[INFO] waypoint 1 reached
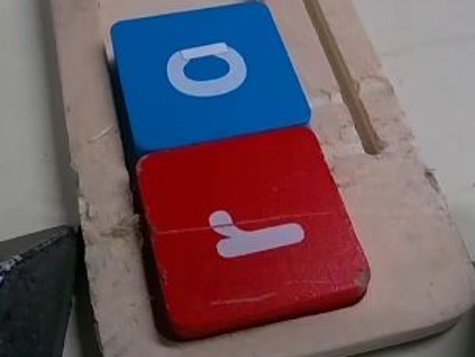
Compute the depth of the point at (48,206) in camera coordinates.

10.7 centimeters

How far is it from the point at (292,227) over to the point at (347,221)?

0.9 centimeters

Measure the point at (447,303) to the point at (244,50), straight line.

5.6 centimeters

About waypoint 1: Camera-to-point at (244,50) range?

11.3 centimeters

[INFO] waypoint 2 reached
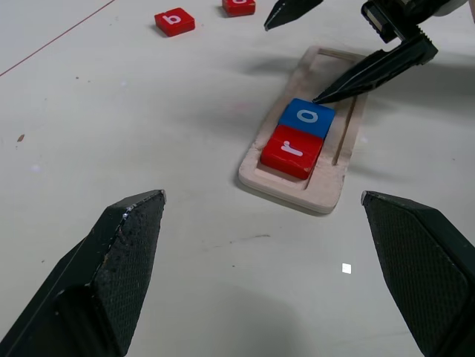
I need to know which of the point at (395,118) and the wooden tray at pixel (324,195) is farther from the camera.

The point at (395,118)

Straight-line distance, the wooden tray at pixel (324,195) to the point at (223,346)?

9.4 centimeters

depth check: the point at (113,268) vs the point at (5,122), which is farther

The point at (5,122)

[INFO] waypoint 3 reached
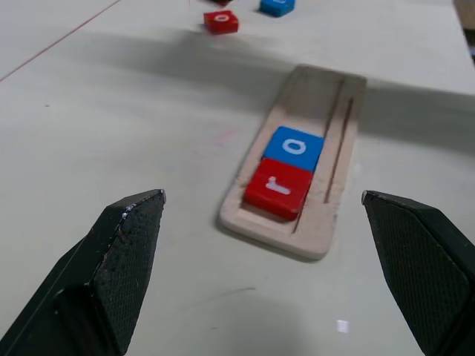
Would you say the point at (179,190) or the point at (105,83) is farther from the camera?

The point at (105,83)

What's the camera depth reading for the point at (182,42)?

28.5 centimeters

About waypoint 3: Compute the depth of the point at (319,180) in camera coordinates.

17.5 centimeters

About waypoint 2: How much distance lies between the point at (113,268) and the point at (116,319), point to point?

1.2 centimeters

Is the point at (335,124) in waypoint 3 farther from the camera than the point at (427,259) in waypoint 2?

Yes

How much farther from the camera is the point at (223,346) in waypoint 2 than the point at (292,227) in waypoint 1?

2.7 centimeters

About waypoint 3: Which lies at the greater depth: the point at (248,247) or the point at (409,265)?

The point at (248,247)

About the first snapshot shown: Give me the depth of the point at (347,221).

9.5 centimeters

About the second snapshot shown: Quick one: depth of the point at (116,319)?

6.5 centimeters

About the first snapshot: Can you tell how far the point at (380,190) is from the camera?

10.7 centimeters

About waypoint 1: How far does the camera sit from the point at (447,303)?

9.6 centimeters

